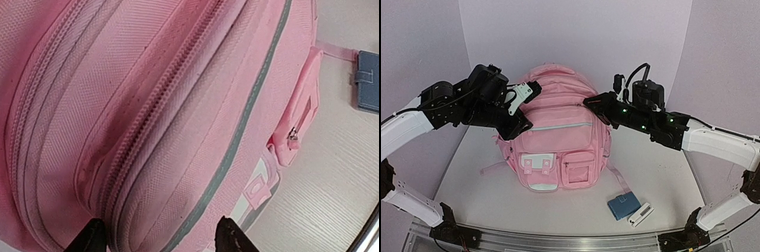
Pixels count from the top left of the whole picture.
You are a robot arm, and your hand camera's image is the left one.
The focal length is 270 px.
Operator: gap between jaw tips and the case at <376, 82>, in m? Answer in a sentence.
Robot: The distance separating the case at <376, 82> from the fingertips is 0.434 m.
